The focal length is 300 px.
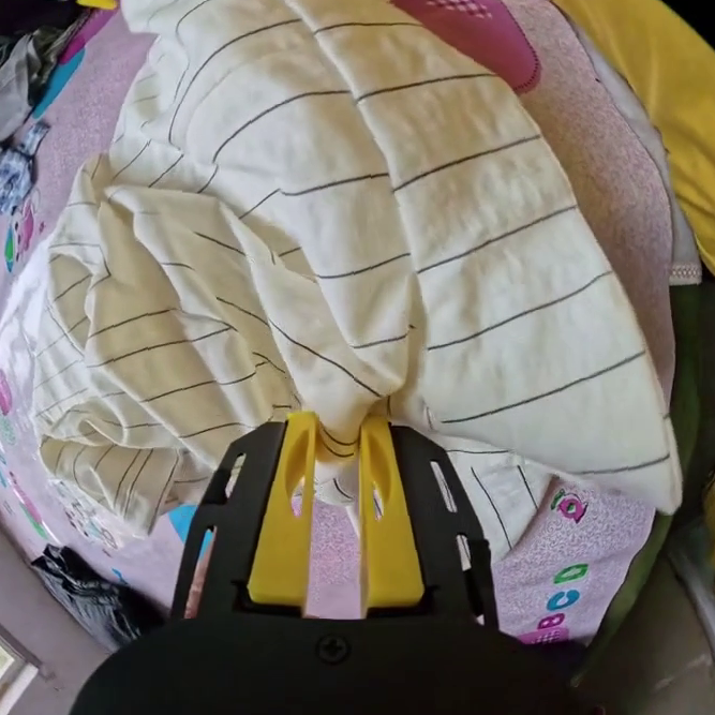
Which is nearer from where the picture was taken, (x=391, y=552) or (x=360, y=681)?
(x=360, y=681)

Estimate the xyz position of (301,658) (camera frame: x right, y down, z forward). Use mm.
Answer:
(-9, 52, 35)

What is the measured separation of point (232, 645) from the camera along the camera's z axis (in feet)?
0.113

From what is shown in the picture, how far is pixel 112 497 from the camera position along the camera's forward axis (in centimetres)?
16.5

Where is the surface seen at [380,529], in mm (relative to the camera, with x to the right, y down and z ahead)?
(7, 44, 70)

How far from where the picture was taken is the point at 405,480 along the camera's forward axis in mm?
86

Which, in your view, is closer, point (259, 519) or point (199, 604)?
point (199, 604)

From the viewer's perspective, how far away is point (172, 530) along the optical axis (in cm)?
24.5

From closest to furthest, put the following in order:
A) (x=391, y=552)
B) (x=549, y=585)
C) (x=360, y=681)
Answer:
(x=360, y=681), (x=391, y=552), (x=549, y=585)

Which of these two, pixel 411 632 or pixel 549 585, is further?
pixel 549 585

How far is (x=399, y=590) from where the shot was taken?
5.4 centimetres

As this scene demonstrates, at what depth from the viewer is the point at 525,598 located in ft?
0.649

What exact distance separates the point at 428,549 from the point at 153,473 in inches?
8.48

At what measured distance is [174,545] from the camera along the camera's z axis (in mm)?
253

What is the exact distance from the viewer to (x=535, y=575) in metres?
0.186

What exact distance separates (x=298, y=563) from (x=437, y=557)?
1.37 inches

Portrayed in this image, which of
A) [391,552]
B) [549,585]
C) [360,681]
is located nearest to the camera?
[360,681]

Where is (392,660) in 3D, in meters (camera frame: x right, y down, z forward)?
(0.008, 0.053, 0.036)

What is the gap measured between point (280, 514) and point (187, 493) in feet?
0.631

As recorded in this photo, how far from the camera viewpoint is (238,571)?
2.11 inches

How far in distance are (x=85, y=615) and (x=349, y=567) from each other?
0.610 meters

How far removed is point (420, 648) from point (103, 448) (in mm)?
254

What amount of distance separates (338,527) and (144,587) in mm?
433
